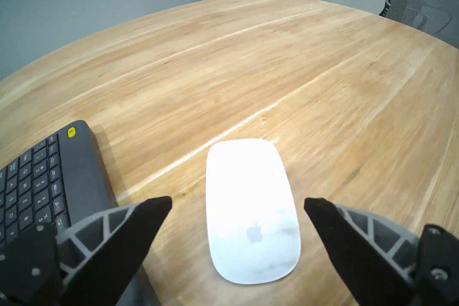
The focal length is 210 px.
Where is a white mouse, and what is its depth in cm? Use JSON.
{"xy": [254, 238], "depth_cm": 12.2}
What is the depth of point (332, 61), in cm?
29.8
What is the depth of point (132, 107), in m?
0.24
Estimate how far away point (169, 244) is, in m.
0.13
